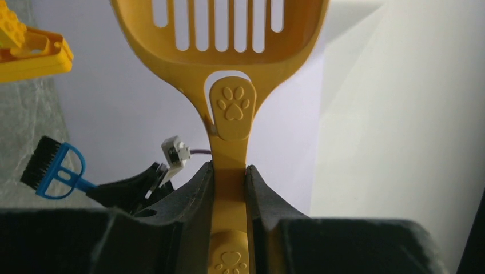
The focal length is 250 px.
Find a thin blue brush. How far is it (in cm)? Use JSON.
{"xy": [44, 168], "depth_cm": 39.4}
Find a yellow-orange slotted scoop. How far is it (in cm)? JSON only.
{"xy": [184, 68], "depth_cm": 11.5}
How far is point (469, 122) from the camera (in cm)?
111.1
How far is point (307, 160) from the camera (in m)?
1.017
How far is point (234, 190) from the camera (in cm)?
13.6
